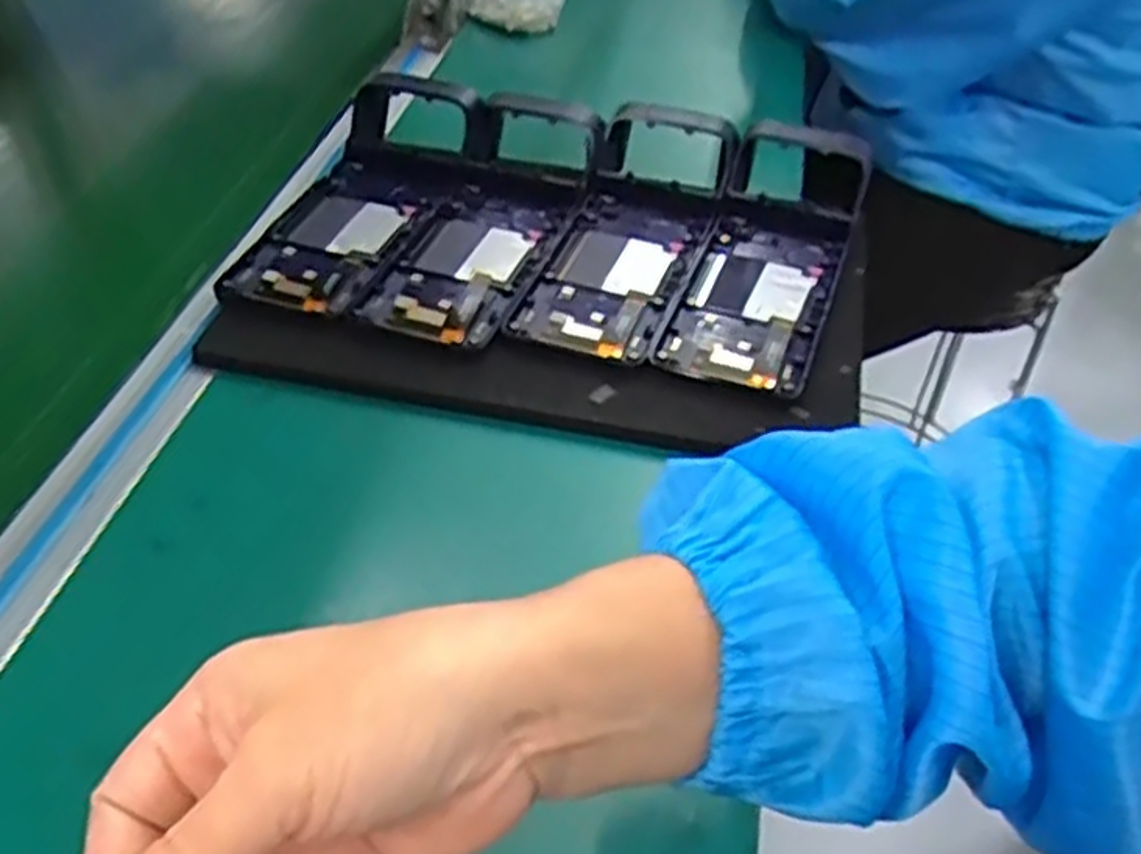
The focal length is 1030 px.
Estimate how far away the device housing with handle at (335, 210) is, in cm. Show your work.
Endpoints: (451, 82), (284, 309)
Real size ≈ 16.9 cm
Size in the image = √((451 - 284)² + (309 - 82)²) = 282 px
Distance = focal length · real size / size in the image = 1030 · 16.9 / 282 = 61.7 cm
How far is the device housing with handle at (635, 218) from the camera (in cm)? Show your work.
Endpoints: (694, 110), (570, 350)
Real size ≈ 15.5 cm
Size in the image = √((694 - 570)² + (350 - 110)²) = 270 px
Distance = focal length · real size / size in the image = 1030 · 15.5 / 270 = 59.1 cm
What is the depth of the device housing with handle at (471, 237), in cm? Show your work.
Endpoints: (567, 105), (419, 339)
Real size ≈ 16.1 cm
Size in the image = √((567 - 419)² + (339 - 105)²) = 277 px
Distance = focal length · real size / size in the image = 1030 · 16.1 / 277 = 59.9 cm
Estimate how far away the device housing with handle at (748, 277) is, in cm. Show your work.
Endpoints: (810, 127), (721, 382)
Real size ≈ 15.0 cm
Size in the image = √((810 - 721)² + (382 - 127)²) = 270 px
Distance = focal length · real size / size in the image = 1030 · 15.0 / 270 = 57.2 cm
